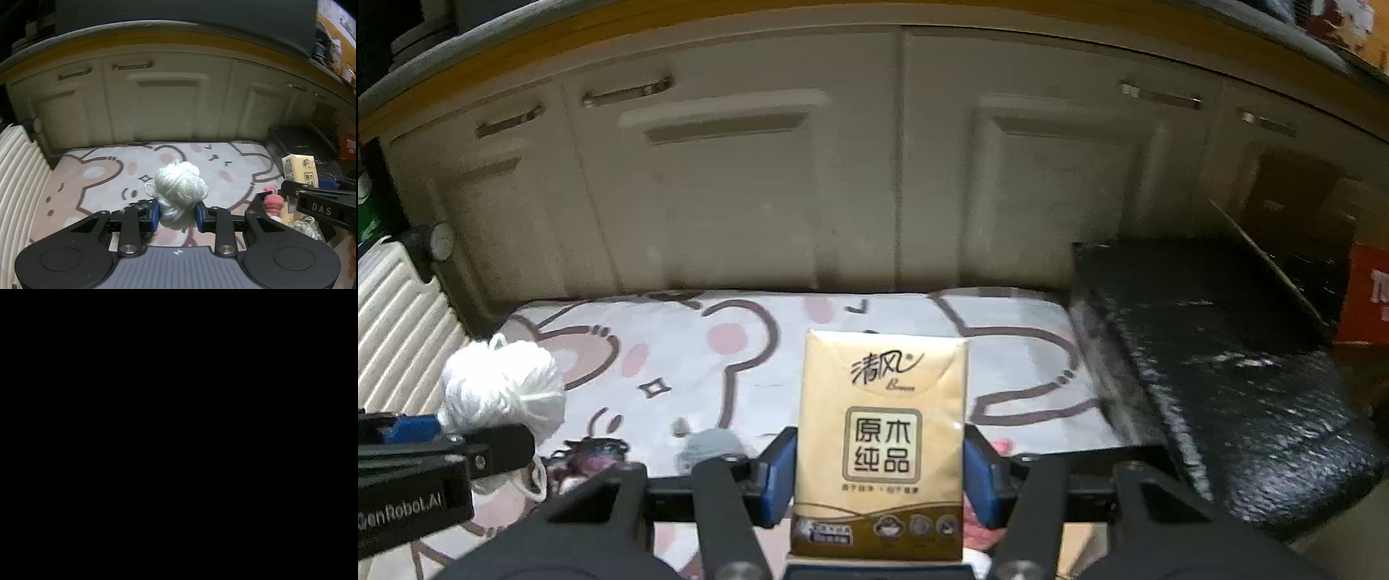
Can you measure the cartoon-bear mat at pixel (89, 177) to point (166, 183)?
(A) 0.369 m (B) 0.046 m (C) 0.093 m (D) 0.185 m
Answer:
(A) 0.369 m
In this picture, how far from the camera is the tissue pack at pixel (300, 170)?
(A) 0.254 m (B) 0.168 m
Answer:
(B) 0.168 m
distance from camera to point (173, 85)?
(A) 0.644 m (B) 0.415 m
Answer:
(B) 0.415 m
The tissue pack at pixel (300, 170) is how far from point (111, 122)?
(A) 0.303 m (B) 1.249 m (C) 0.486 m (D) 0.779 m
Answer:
(C) 0.486 m
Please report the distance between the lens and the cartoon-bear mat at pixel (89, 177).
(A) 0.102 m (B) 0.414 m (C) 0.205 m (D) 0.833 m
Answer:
(B) 0.414 m
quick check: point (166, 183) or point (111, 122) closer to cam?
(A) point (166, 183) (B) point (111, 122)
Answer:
(A) point (166, 183)
